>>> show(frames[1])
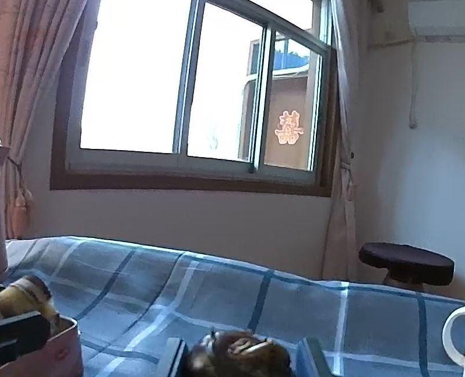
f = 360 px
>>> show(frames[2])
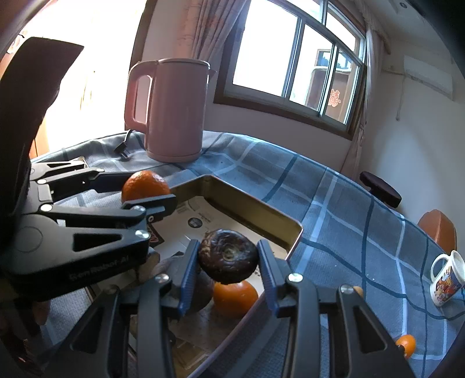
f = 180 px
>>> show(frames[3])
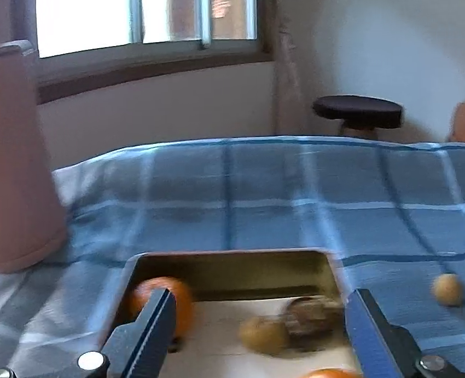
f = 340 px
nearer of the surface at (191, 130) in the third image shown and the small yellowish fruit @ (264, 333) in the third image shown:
small yellowish fruit @ (264, 333) in the third image shown
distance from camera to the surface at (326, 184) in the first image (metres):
2.47
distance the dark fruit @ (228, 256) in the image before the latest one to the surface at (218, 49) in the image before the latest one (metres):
1.06
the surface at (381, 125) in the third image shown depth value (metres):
1.98
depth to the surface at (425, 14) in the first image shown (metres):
2.11
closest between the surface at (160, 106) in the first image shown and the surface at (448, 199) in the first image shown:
surface at (160, 106) in the first image shown
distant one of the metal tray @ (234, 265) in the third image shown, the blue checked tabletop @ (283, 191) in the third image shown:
blue checked tabletop
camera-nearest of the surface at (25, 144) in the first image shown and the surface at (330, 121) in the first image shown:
surface at (25, 144) in the first image shown
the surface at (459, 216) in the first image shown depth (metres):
2.08
